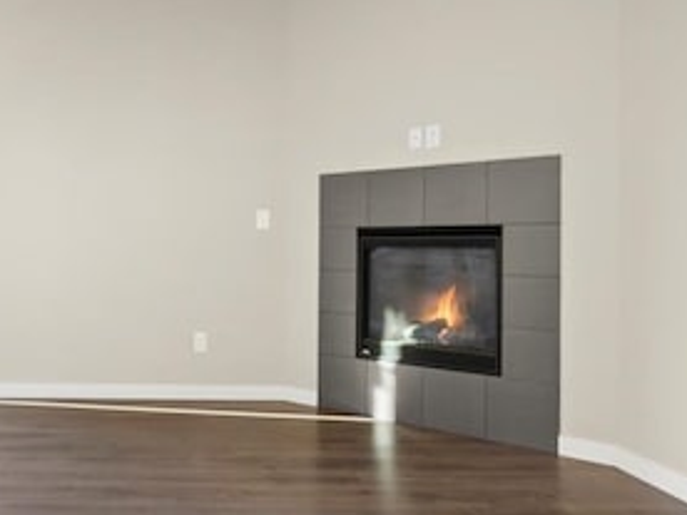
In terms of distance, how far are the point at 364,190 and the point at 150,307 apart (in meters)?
1.53

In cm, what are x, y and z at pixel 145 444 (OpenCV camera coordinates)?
(-96, 91, 413)

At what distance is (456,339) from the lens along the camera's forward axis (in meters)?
4.89

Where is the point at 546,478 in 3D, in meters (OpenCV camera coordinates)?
(0.82, 0.92, 3.87)

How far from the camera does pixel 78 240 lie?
531 centimetres

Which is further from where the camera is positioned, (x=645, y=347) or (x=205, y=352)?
(x=205, y=352)

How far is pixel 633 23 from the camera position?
13.4ft

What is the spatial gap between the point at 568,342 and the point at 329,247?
1.55 m

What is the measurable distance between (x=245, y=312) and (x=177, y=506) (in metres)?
2.42

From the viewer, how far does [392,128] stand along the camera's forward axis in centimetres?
501

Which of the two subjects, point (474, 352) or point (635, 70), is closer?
point (635, 70)

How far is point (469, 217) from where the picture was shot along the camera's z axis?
15.4 ft

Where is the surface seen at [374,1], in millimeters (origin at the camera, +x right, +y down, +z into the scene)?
(163, -1478, 5063)

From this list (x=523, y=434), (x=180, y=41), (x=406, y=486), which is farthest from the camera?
(x=180, y=41)

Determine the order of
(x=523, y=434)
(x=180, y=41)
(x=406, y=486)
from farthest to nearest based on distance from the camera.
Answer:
(x=180, y=41) → (x=523, y=434) → (x=406, y=486)

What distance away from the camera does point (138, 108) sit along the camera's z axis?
17.6 ft

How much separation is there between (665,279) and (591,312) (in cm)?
49

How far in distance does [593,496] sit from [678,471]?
357mm

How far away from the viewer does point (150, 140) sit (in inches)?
212

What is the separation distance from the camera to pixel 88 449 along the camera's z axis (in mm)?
3972

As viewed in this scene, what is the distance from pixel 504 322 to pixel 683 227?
110 cm

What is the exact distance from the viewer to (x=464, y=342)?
4854mm

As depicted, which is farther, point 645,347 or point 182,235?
point 182,235
